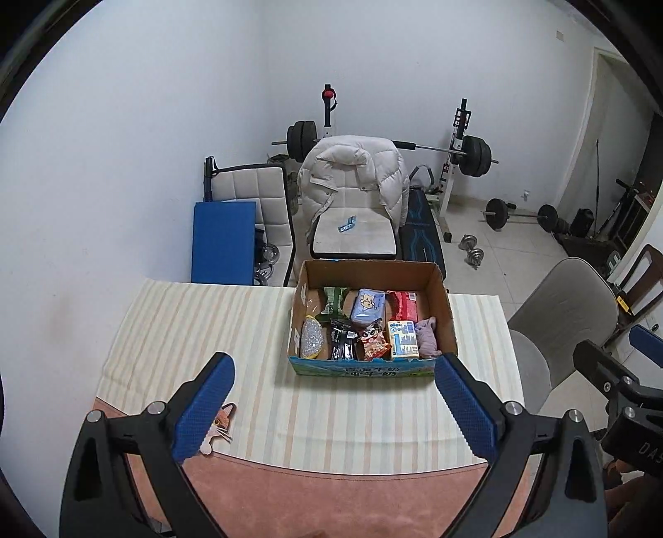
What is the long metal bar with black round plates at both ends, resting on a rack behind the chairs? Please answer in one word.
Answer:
Barbell
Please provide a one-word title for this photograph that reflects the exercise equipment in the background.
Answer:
Weights
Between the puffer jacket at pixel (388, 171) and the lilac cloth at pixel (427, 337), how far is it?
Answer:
around 981 mm
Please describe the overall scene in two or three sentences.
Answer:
The photograph shows a white-walled room in which a table with a striped cover holds an open box of small packaged items. Behind the table are padded chairs, one of which has a white jacket draped over it, and weightlifting equipment stands near the back wall. Black gripper jaws with blue pads extend into the foreground on both sides.
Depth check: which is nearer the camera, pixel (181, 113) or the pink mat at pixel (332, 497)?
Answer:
the pink mat at pixel (332, 497)
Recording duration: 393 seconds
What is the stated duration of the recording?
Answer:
The stated duration of the recording is 393 seconds.
